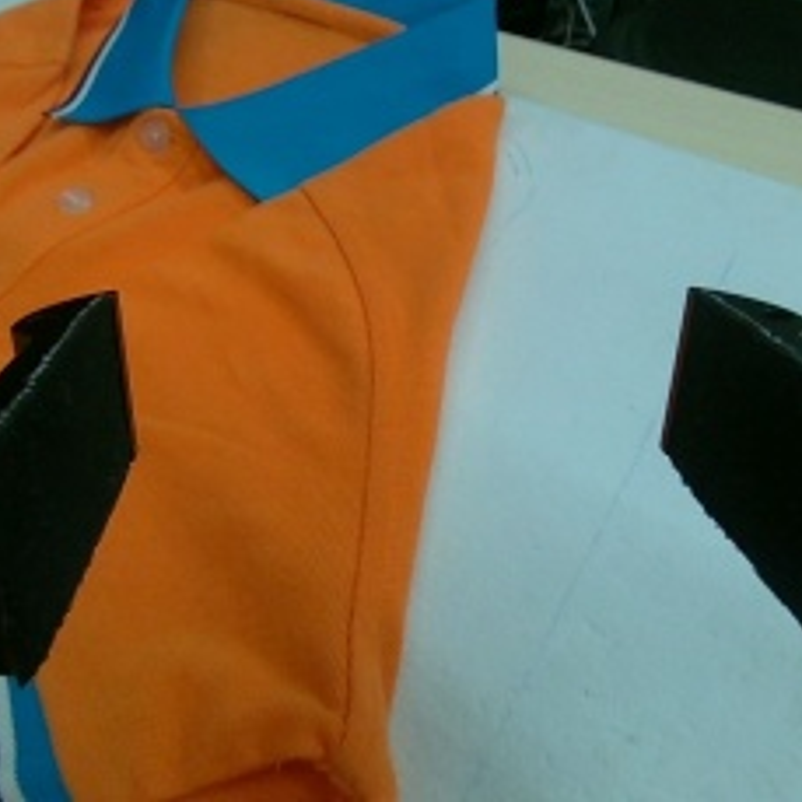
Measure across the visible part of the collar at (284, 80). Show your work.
Physical span ≈ 17.2 cm
Edges: (82, 80), (492, 80)
Apparent span = 492 - 82 = 410 px
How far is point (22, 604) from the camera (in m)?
0.077
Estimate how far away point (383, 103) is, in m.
0.286
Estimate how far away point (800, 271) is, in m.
0.247
